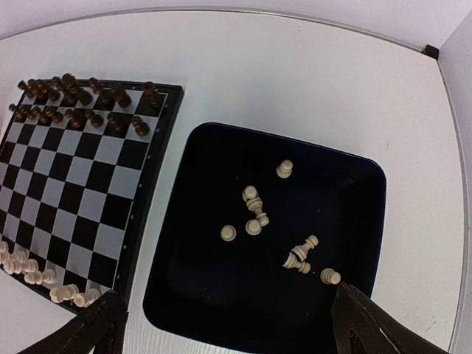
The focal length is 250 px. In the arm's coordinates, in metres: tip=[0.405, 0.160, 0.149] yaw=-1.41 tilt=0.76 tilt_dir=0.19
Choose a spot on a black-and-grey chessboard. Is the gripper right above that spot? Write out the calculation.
Black-and-grey chessboard: at (77, 188)
Going straight down, the gripper lands at: (235, 274)
Gap right in the picture ≈ -0.175 m
Gap up in the picture ≈ 0.088 m
Picture right, in the arm's axes = (cos(yaw), sin(yaw)) = (cos(-1.41), sin(-1.41)) = (0.160, -0.987)
Picture up, in the arm's axes = (-sin(yaw), cos(yaw)) = (0.987, 0.160)
Move = gap right · picture right + gap up · picture up = -0.175 · (0.160, -0.987) + 0.088 · (0.987, 0.160) = (0.059, 0.187) m
Goal = tip + move = (0.405, 0.160) + (0.059, 0.187) = (0.464, 0.347) m
Distance to move = √(0.059² + 0.187²) = 0.196 m
Lined up (within 0.02 m)? 0.196 ≥ 0.02, so no
